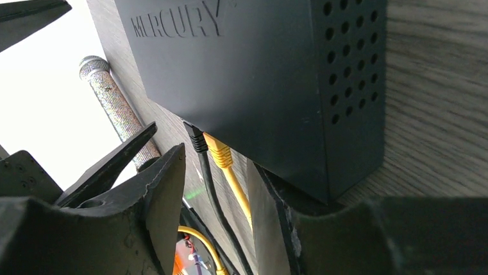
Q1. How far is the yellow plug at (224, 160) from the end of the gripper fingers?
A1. 1.2 cm

